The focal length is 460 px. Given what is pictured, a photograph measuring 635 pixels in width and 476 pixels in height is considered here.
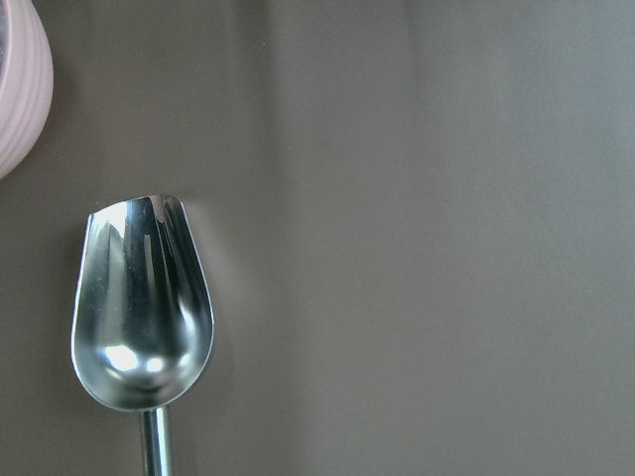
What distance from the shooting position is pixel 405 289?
331 millimetres

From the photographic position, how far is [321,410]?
332 millimetres

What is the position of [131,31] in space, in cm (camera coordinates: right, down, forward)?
(-14.2, -15.6, 34.8)

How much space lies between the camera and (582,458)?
32.0 centimetres

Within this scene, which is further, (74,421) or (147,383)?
(74,421)

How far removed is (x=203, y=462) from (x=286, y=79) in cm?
28.8

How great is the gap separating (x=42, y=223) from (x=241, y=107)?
17.6 cm

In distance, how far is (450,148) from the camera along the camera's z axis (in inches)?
13.04

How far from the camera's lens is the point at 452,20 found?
33.3 centimetres

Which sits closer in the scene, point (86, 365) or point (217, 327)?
point (86, 365)

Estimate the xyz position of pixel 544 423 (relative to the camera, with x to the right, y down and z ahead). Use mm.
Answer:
(159, 132, 322)

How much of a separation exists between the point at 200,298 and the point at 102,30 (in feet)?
0.724

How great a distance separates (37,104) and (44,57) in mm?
32

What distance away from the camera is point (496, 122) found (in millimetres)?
330

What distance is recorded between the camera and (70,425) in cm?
34.2

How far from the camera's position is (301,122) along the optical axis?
0.338 metres

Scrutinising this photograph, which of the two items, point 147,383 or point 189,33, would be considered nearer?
point 147,383
